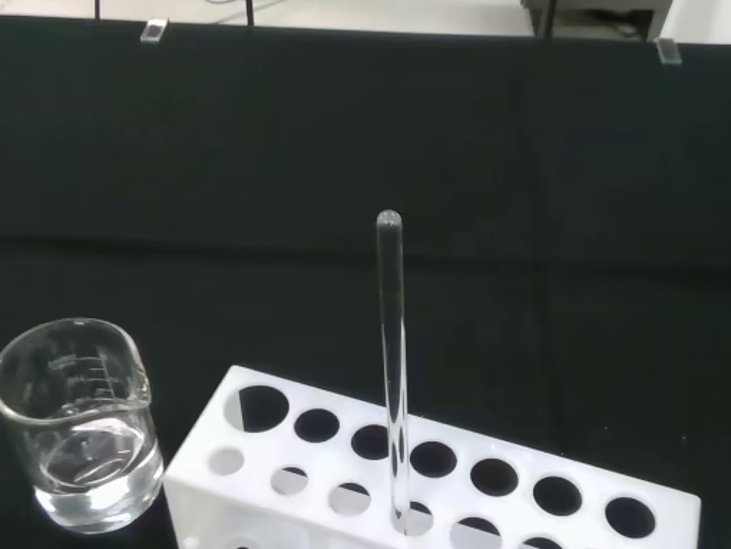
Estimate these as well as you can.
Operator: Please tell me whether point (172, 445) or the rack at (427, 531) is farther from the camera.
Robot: point (172, 445)
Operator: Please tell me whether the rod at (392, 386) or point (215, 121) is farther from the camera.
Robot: point (215, 121)
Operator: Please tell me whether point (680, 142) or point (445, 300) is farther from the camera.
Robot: point (680, 142)
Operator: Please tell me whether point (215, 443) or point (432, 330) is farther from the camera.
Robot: point (432, 330)
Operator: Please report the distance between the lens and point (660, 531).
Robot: 0.368 m
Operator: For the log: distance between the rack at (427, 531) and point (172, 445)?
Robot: 0.194 m
